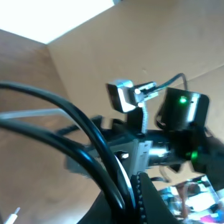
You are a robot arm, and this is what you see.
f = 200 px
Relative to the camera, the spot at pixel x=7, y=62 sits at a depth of 25.7 inches.
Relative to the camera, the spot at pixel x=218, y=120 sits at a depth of 32.0 inches.
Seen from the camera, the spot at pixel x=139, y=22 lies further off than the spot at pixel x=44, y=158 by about 7.7 inches.
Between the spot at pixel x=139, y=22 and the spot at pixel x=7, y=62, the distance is 20.4 inches.
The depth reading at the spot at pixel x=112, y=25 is 33.7 inches.
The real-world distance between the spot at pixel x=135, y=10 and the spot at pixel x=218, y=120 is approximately 22.6 inches.
